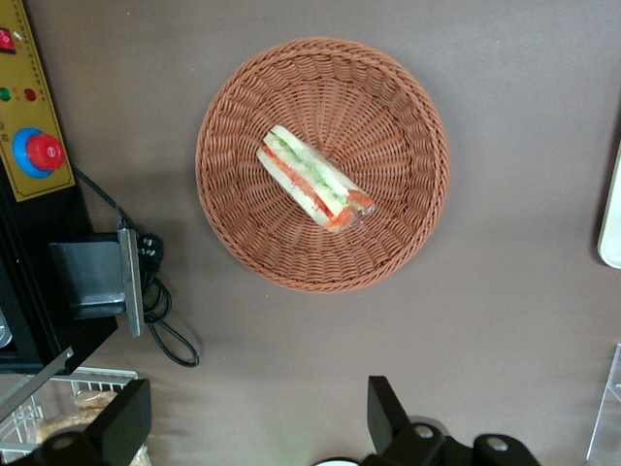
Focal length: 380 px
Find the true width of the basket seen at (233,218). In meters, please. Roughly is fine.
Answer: 0.29 meters
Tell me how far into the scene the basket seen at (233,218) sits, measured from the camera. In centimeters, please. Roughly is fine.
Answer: 48 centimeters
